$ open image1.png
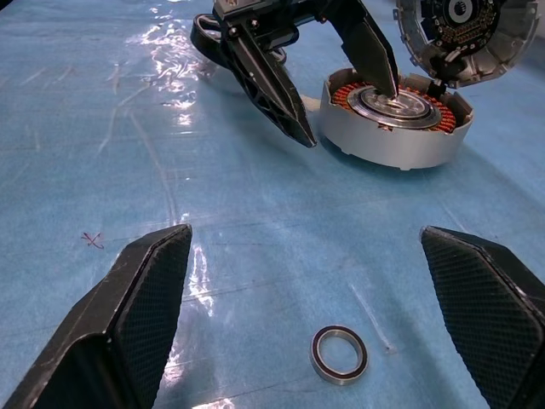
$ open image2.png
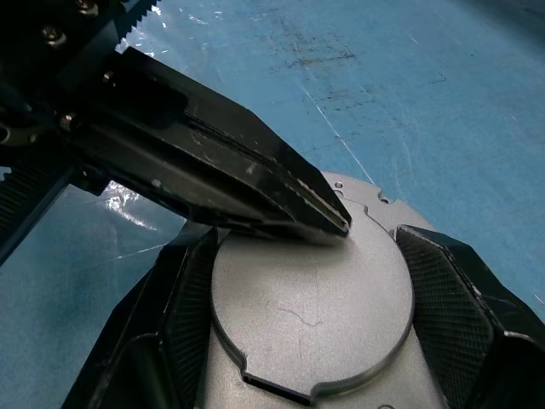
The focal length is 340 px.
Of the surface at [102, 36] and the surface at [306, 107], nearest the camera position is the surface at [102, 36].
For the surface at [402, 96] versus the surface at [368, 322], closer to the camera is the surface at [368, 322].
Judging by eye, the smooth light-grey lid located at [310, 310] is 0.08 metres from the camera.
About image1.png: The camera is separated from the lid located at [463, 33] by 0.20 metres.
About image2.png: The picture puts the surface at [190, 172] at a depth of 0.08 metres.
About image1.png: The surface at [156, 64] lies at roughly 0.30 metres from the camera.
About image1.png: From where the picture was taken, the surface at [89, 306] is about 0.06 metres away.
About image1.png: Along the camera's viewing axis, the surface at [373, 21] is 0.20 metres out.
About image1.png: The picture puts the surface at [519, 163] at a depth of 0.23 metres.
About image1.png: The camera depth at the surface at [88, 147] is 0.20 metres.
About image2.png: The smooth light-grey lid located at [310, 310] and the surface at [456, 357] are 0.03 metres apart.
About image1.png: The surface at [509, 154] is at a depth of 0.24 metres.
